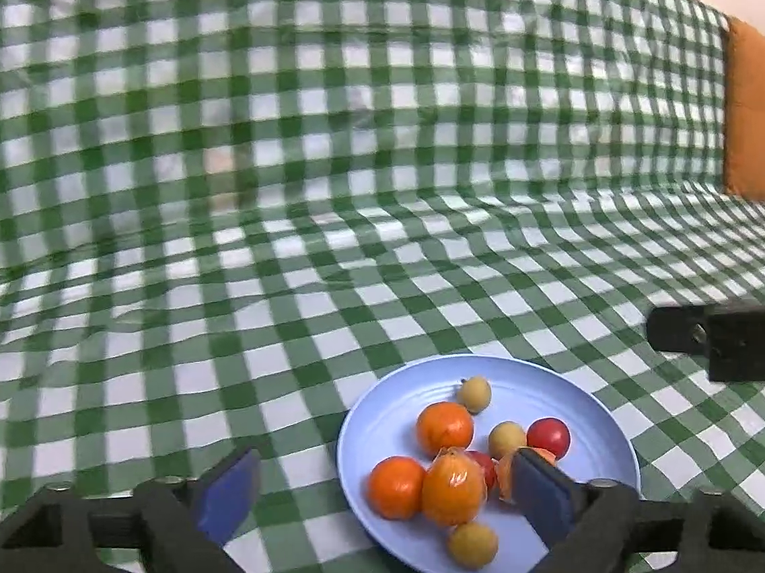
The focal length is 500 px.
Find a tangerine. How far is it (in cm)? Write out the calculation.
Pixel: (445, 424)
Opposite edges: (415, 433), (472, 420)
Apparent size = √((472 - 415)² + (433 - 420)²) = 58 px
Real size ≈ 3.9 cm
Distance = focal length × real size / apparent size = 500 × 3.9 / 58 = 33.6 cm
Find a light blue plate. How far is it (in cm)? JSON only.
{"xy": [377, 427], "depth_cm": 34.9}
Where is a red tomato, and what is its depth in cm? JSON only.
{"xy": [550, 433], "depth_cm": 32.6}
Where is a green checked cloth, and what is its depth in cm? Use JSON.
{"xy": [235, 166], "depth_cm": 57.1}
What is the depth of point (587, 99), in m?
0.717
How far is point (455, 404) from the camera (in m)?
0.337
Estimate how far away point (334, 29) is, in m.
0.548
